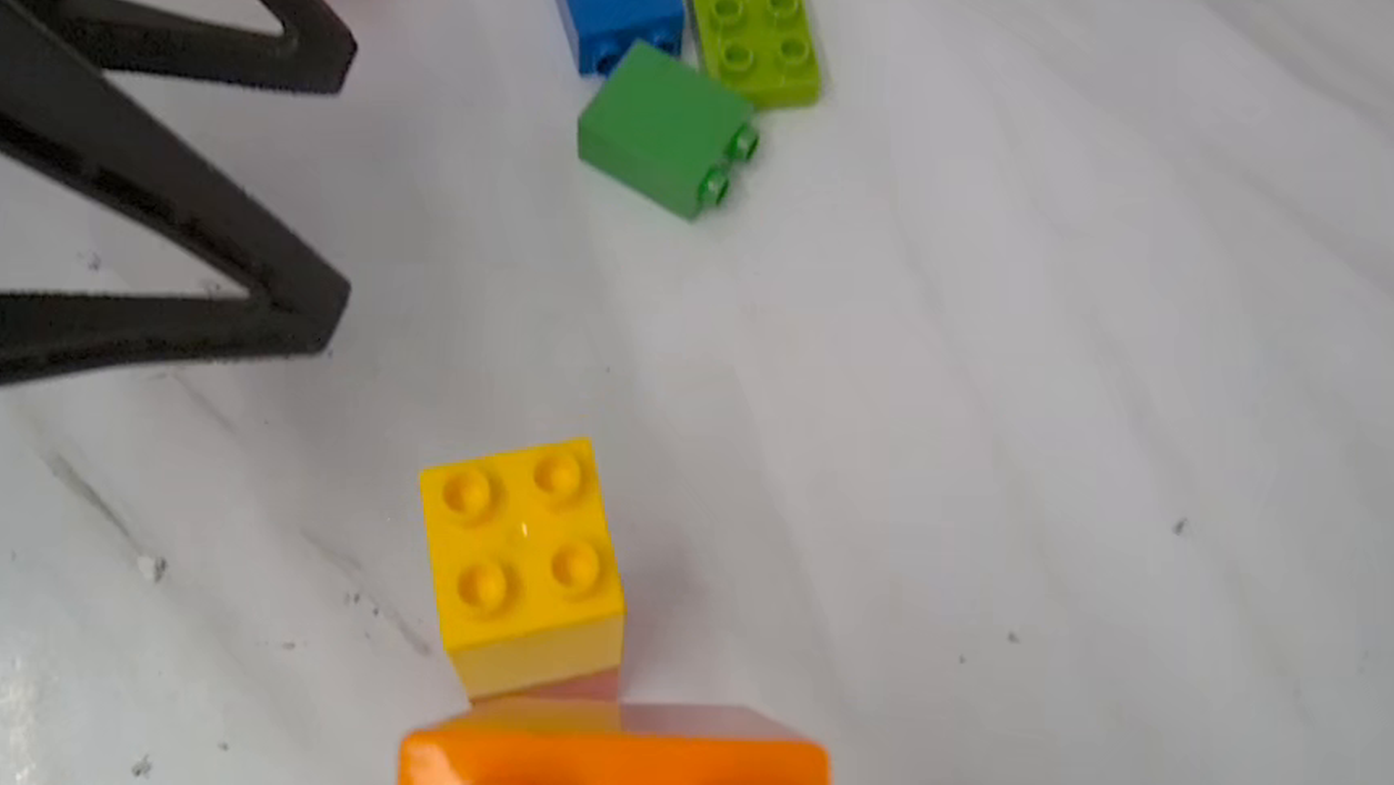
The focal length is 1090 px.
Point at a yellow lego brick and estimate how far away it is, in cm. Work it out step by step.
Position in the image: (518, 523)
Endpoints: (436, 588), (614, 552)
Size in pixels = sqrt((614 - 436)^2 + (588 - 552)^2) = 182 px
Real size: about 3.0 cm
Depth = focal length * real size / size in pixels = 1090 * 3.0 / 182 = 18.0 cm
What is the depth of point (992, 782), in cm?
25.0
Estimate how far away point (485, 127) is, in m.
0.311
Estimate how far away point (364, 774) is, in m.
0.251
